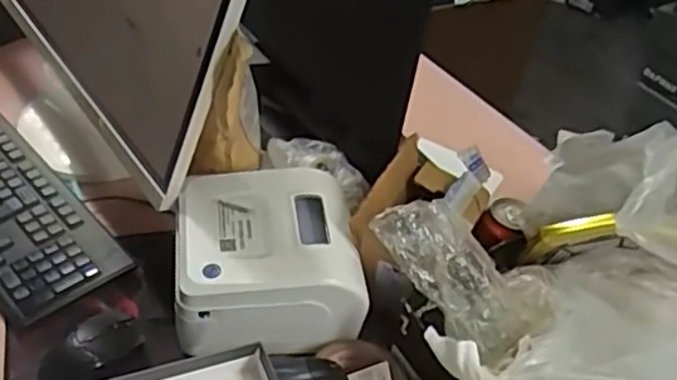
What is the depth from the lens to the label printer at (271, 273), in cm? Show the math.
Opposite edges: (174, 272), (364, 272)
Real size across the view ≈ 20.5 cm
Apparent size = 364 − 174 = 190 px
Focal length ≈ 710 px
Distance from the camera = focal length × real size / apparent size = 710 × 20.5 / 190 = 76.6 cm
